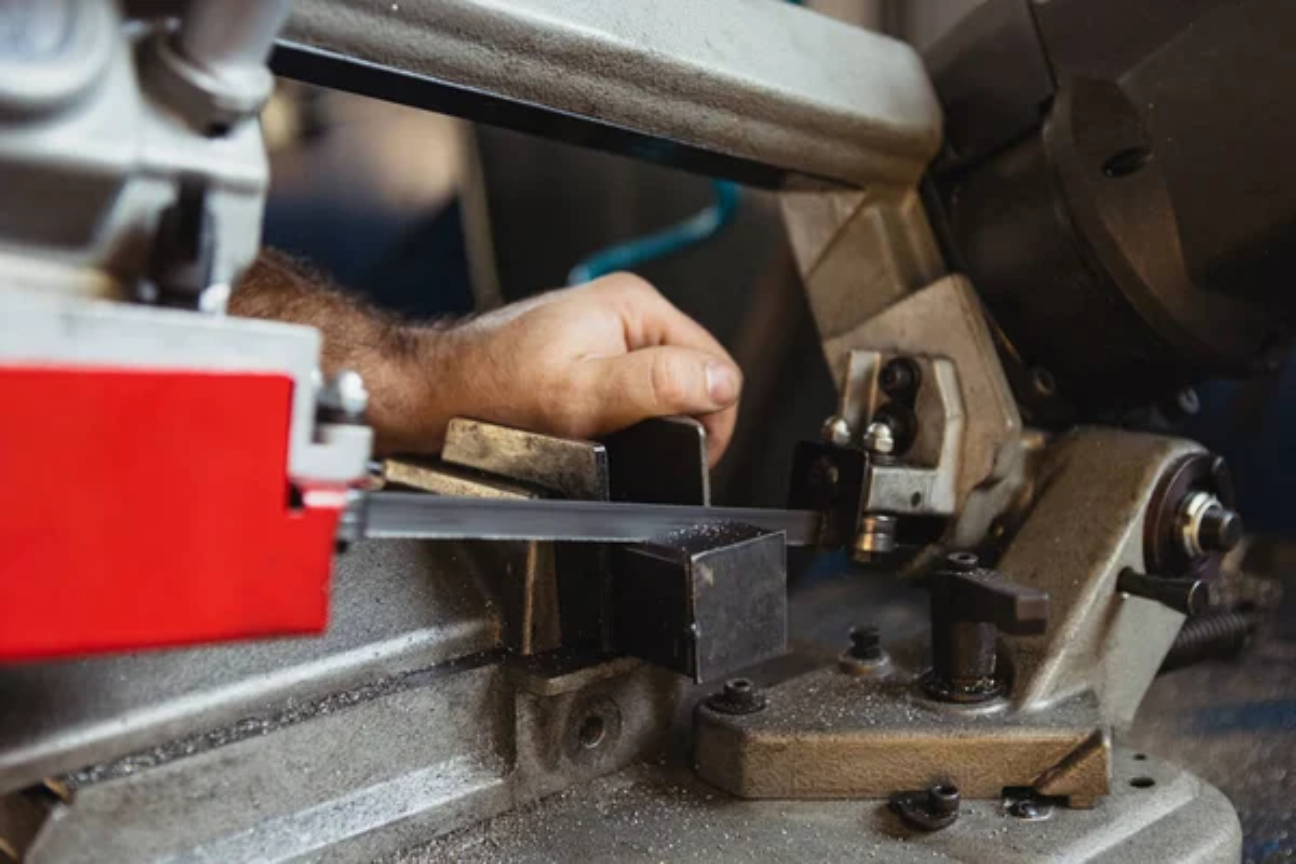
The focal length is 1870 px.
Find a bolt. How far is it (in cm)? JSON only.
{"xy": [1167, 590], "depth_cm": 82.6}
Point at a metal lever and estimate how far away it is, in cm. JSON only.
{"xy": [975, 627], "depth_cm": 80.5}
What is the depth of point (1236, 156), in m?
0.809
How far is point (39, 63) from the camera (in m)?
0.578
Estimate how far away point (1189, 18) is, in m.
0.822
